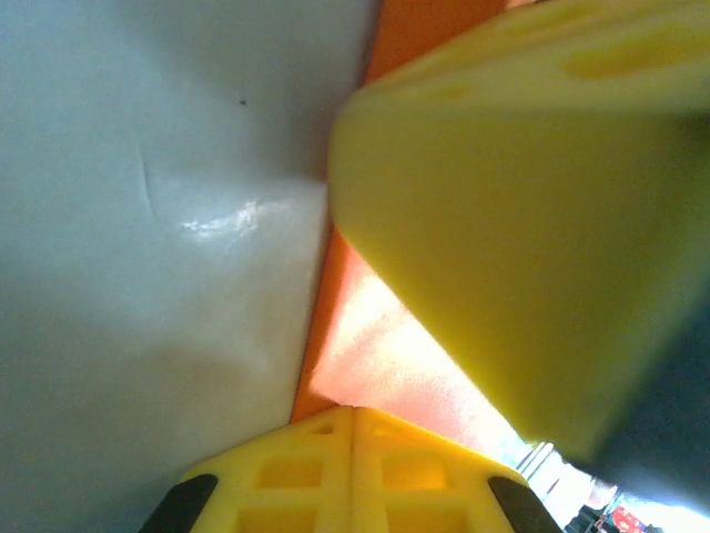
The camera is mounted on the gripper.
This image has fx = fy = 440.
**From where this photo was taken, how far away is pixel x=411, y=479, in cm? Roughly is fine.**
7 cm.

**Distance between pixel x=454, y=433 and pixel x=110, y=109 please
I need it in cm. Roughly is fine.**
14 cm.

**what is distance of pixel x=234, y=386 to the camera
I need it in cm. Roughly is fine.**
7 cm.

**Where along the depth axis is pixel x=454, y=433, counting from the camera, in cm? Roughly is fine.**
15 cm.

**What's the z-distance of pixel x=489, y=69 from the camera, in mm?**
44 mm.

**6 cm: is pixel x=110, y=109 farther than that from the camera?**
No.

